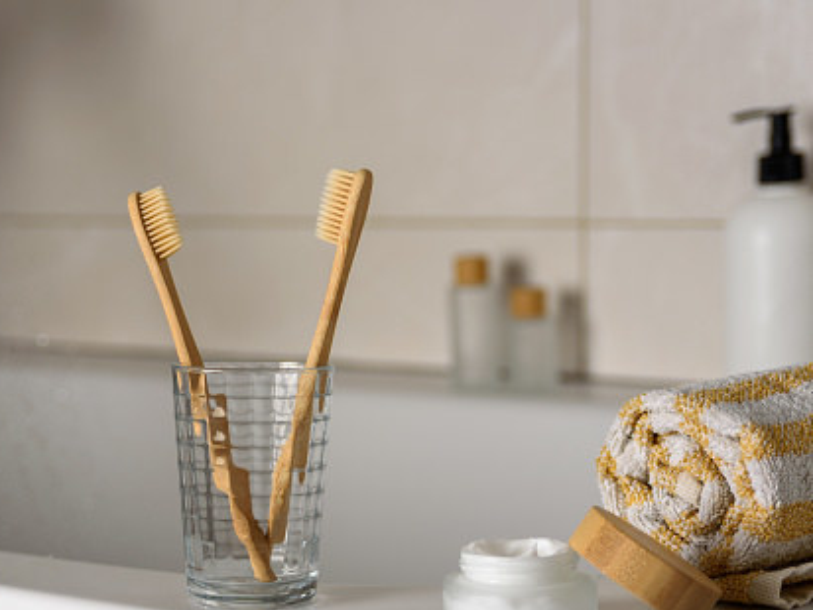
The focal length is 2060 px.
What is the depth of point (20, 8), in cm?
208.8
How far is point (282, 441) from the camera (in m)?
0.97
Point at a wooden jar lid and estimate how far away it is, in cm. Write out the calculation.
Position in the image: (644, 567)
Opposite edges: (577, 526), (709, 609)
Apparent size = √((709 - 577)² + (609 - 526)²) = 156 px
True size ≈ 6.8 cm
Depth = focal length × true size / apparent size = 2060 × 6.8 / 156 = 89.8 cm
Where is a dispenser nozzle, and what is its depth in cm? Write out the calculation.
Position in the image: (776, 144)
Opposite edges: (764, 109), (788, 180)
Apparent size = √((788 - 764)² + (180 - 109)²) = 75 px
True size ≈ 5.4 cm
Depth = focal length × true size / apparent size = 2060 × 5.4 / 75 = 148.3 cm
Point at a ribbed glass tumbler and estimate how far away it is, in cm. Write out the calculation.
Position in the image: (247, 479)
Opposite edges: (250, 363), (250, 607)
Apparent size = 607 - 363 = 244 px
True size ≈ 11.5 cm
Depth = focal length × true size / apparent size = 2060 × 11.5 / 244 = 97.1 cm
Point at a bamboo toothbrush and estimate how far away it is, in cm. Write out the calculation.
Position in the image: (187, 353)
Opposite edges: (140, 195), (262, 577)
Apparent size = √((262 - 140)² + (577 - 195)²) = 401 px
True size ≈ 19.3 cm
Depth = focal length × true size / apparent size = 2060 × 19.3 / 401 = 99.1 cm
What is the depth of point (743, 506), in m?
0.94
